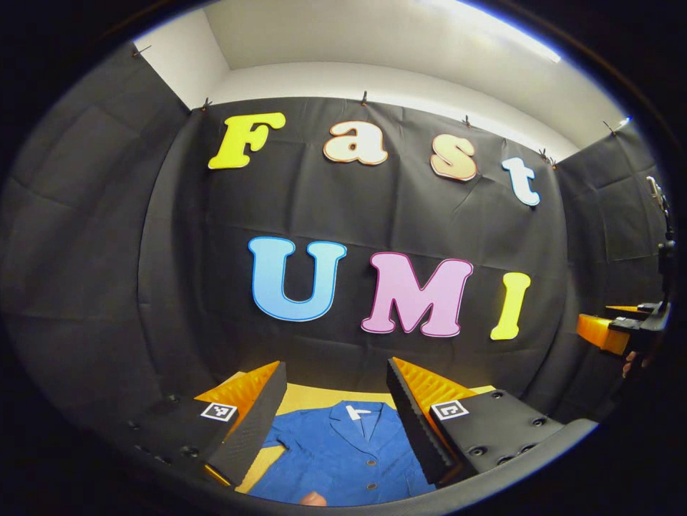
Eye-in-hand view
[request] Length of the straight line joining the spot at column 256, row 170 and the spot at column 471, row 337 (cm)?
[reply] 106.7
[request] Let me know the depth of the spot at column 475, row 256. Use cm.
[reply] 68.8
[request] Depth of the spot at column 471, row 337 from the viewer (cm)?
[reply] 67.4
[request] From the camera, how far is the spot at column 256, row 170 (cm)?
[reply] 78.9
